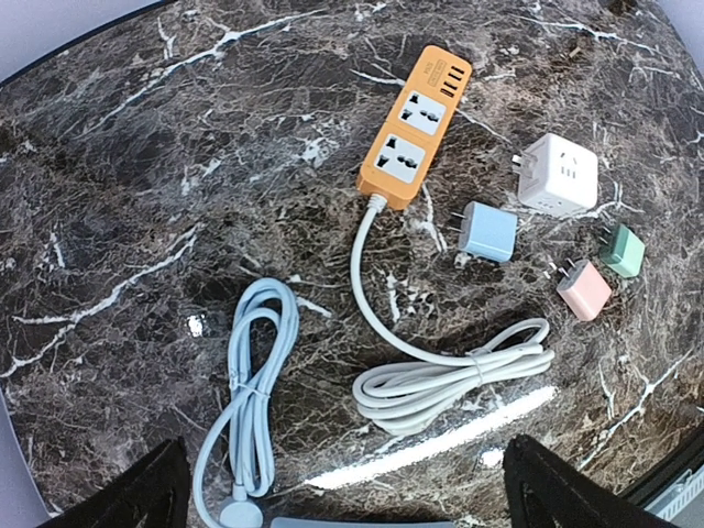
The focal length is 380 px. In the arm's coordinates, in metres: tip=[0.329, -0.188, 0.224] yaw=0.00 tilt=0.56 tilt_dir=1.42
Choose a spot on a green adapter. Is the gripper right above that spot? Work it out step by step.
Green adapter: at (622, 253)
Going straight down, the gripper lands at: (326, 366)
Gap right in the picture: about 0.292 m
Gap up in the picture: about 0.088 m
Picture right, in the arm's axes = (cos(yaw), sin(yaw)) = (cos(0.00), sin(0.00)) = (1.000, 0.000)
Picture up, in the arm's axes = (-sin(yaw), cos(yaw)) = (0.000, 1.000)
Move = gap right * picture right + gap up * picture up = 0.292 * (1.000, 0.000) + 0.088 * (0.000, 1.000) = (0.292, 0.088) m
Target = tip + move = (0.329, -0.188) + (0.292, 0.088) = (0.621, -0.100) m
Distance to move = sqrt(0.292^2 + 0.088^2) = 0.305 m
Lined up (within 0.02 m)? 0.305 >= 0.02, so no
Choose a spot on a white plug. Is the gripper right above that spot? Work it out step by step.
White plug: at (558, 171)
Going straight down, the gripper lands at: (326, 366)
Gap right in the picture: about 0.193 m
Gap up in the picture: about 0.153 m
Picture right, in the arm's axes = (cos(yaw), sin(yaw)) = (cos(0.00), sin(0.00)) = (1.000, 0.000)
Picture up, in the arm's axes = (-sin(yaw), cos(yaw)) = (0.000, 1.000)
Move = gap right * picture right + gap up * picture up = 0.193 * (1.000, 0.000) + 0.153 * (0.000, 1.000) = (0.193, 0.153) m
Target = tip + move = (0.329, -0.188) + (0.193, 0.153) = (0.522, -0.035) m
Distance to move = sqrt(0.193^2 + 0.153^2) = 0.246 m
Lined up (within 0.02 m)? 0.246 >= 0.02, so no
